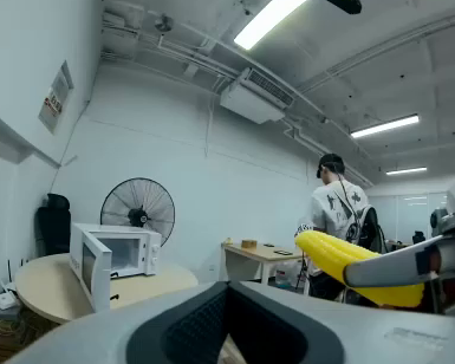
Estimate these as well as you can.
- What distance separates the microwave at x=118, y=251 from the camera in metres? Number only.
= 0.98
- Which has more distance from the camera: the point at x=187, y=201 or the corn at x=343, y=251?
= point at x=187, y=201
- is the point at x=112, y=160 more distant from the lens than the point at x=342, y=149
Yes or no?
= no
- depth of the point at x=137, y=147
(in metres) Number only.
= 2.13
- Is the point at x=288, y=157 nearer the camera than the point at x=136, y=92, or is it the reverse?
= point at x=136, y=92
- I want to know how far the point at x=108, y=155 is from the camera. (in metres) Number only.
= 1.92
